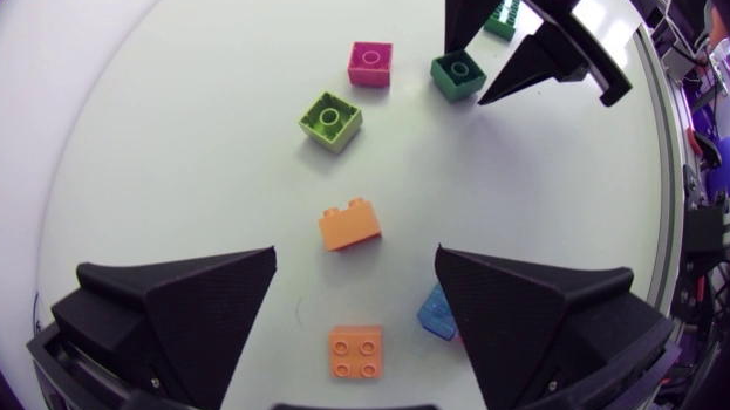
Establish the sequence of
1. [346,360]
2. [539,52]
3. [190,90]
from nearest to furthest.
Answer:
[539,52] → [346,360] → [190,90]

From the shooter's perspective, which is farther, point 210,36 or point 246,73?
point 210,36

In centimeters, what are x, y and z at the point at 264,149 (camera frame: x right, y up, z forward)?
(-7.8, 4.2, 19.3)

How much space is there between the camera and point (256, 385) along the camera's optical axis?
15.8 centimetres

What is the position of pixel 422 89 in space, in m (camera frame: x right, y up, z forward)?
(0.046, 0.090, 0.192)

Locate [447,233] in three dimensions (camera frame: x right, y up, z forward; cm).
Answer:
(5.4, -1.9, 17.0)

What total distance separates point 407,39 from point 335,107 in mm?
101

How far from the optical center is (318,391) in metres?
0.155

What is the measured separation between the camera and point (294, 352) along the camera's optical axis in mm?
162

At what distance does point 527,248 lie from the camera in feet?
0.533

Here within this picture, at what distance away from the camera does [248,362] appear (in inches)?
6.37

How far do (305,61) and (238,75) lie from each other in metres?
0.069

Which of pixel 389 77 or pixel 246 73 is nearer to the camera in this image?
pixel 389 77

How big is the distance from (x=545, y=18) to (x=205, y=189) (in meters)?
0.264

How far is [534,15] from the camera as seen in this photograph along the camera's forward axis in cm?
20.3

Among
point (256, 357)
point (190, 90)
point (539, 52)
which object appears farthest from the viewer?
point (190, 90)

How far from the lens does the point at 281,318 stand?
16.8cm

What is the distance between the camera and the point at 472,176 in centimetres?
17.6

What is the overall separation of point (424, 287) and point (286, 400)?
5.28 inches

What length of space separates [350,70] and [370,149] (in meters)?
0.060

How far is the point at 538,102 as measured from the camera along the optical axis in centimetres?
18.2

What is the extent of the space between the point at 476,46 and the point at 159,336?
0.278 metres

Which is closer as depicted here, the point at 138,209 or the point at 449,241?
the point at 449,241
